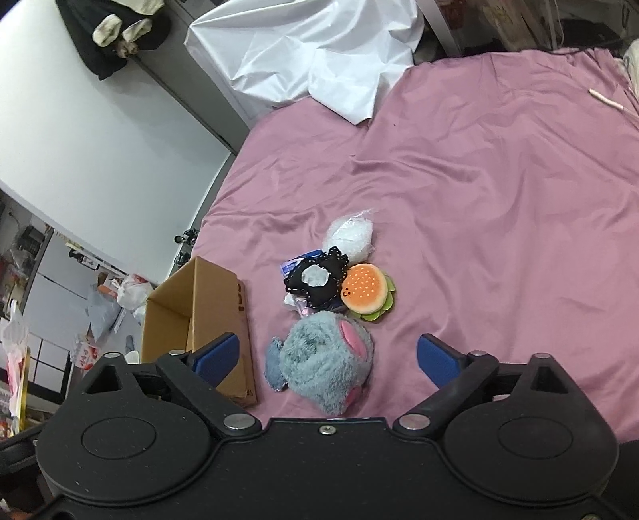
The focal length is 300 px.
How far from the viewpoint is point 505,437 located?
4.5 centimetres

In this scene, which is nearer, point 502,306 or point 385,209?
point 502,306

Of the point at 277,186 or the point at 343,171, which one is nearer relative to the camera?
the point at 343,171

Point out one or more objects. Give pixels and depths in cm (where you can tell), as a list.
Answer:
- orange burger plush (366,291): 28.8 cm
- open empty cardboard box (208,315): 34.1 cm
- fluffy grey-blue plush (328,364): 23.9 cm
- cable (607,100)
- black stitched toy (315,282): 29.6 cm

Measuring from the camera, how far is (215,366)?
10.7cm

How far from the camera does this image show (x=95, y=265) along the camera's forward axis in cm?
129.7

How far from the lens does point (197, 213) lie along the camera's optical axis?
1533 mm

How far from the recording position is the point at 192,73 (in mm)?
1153

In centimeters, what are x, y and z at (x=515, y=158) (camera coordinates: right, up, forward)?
(21.9, 12.2, 28.2)

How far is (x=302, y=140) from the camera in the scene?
539 millimetres

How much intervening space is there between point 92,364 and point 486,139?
8.486 ft

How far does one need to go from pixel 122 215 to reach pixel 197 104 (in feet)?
2.366

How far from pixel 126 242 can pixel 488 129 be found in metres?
1.483

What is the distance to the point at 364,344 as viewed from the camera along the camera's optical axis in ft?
0.897

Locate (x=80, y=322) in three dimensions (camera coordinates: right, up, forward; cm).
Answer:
(-205.5, -48.7, 181.0)

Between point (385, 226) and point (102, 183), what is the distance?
1.383m

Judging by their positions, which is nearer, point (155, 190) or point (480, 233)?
point (480, 233)

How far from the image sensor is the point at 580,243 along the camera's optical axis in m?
0.209
